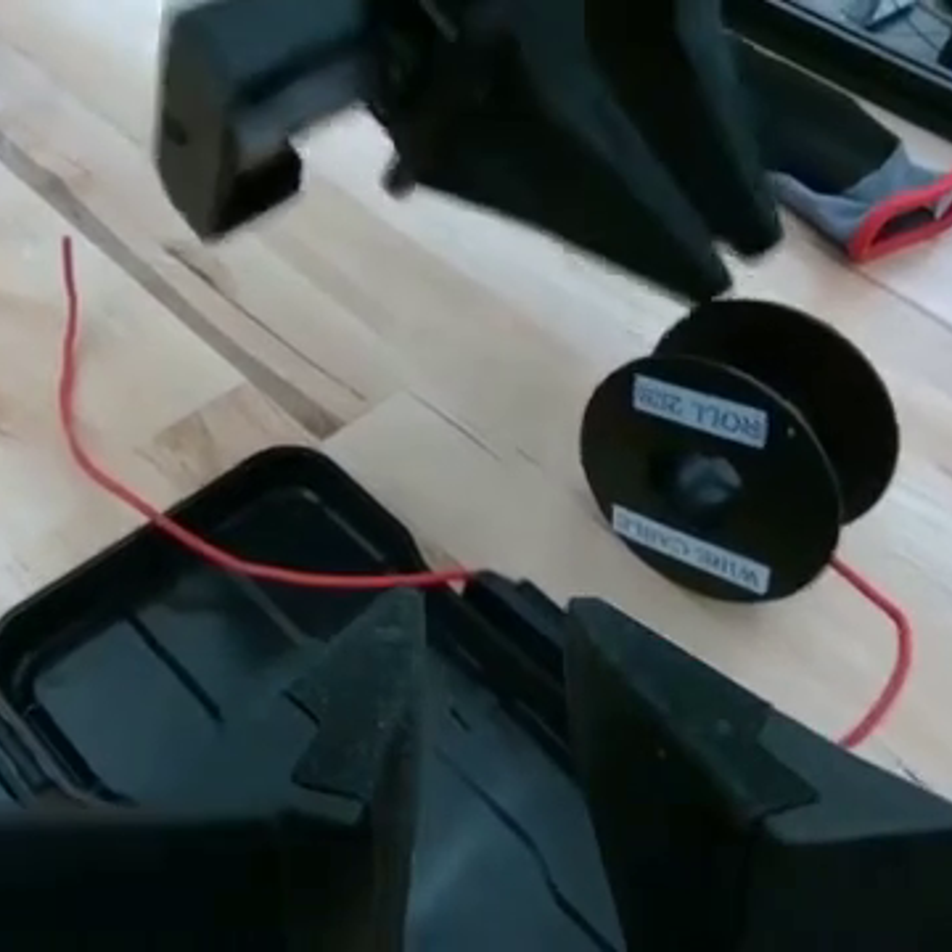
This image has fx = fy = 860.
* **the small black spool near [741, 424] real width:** 6 centimetres
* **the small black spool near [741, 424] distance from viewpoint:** 19 centimetres
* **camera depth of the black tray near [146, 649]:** 19 centimetres
